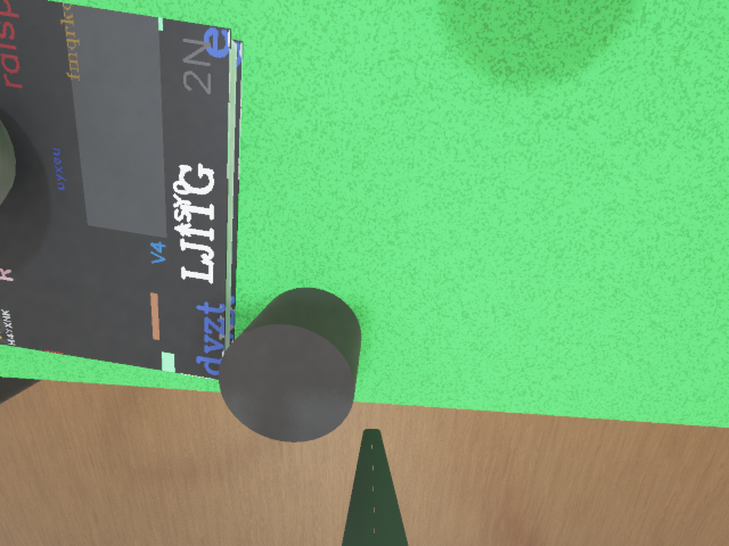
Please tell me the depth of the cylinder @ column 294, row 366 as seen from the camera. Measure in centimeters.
I'd say 11.0 centimeters.
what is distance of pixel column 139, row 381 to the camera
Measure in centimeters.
About 16.3 centimeters.
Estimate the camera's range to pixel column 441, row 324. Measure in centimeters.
I'd say 14.5 centimeters.
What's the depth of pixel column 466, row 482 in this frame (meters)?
Pixel column 466, row 482 sits about 1.126 meters away.
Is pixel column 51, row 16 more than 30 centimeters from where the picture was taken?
No
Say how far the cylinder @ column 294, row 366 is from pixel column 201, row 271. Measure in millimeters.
Straight line: 61 millimeters.
